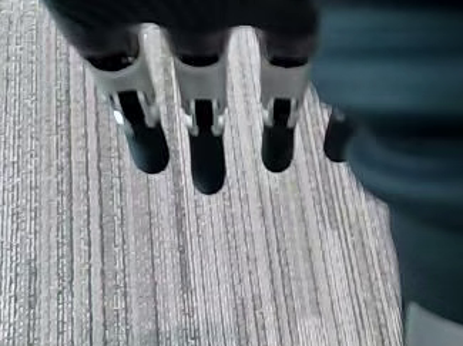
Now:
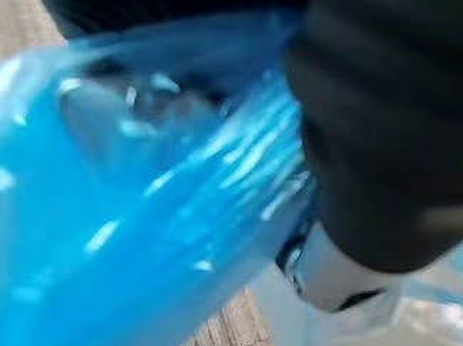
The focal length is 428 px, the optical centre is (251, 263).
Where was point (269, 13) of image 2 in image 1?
moved
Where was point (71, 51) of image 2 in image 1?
moved
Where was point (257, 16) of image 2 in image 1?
moved
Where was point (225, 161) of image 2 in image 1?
out of view
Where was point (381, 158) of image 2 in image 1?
on the gripper
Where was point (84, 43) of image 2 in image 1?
moved
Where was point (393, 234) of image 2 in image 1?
on the gripper
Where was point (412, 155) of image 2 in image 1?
on the gripper
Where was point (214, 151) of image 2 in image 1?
out of view
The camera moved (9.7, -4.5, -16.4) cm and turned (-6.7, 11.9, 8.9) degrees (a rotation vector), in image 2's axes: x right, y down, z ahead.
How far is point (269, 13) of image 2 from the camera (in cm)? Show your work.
In image 1: it moved, so can't triangulate
Estimated depth: about 7.0 cm
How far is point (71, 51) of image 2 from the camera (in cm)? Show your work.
In image 1: it moved, so can't triangulate
Estimated depth: about 8.0 cm
